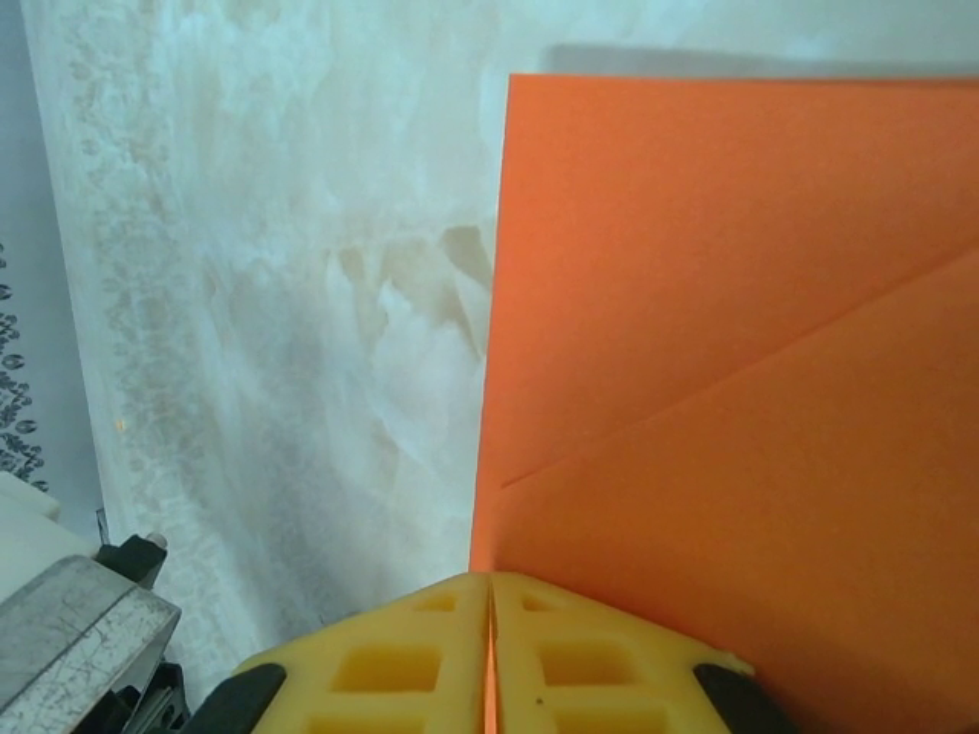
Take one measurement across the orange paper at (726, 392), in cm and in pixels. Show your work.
True size ≈ 6.0 cm
Edge pixels: (724, 648), (730, 82)
Apparent size = sqrt((730 - 724)^2 + (648 - 82)^2) = 566 px
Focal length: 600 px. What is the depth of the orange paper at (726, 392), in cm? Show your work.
Distance = focal length * true size / apparent size = 600 * 6.0 / 566 = 6.4 cm
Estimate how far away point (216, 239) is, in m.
0.181
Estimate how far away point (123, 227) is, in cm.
27.8
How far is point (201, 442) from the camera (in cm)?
23.3
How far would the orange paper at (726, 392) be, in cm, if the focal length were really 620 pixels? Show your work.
Distance = focal length * true size / apparent size = 620 * 6.0 / 566 = 6.6 cm
